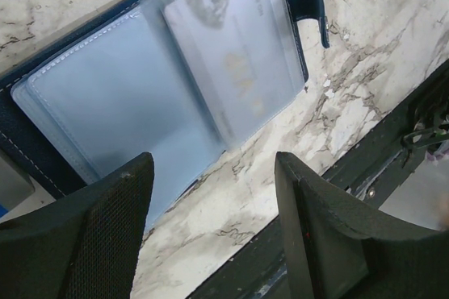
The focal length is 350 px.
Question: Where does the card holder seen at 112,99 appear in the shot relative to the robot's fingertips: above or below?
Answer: above

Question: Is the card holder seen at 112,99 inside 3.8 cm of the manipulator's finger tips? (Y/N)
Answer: N

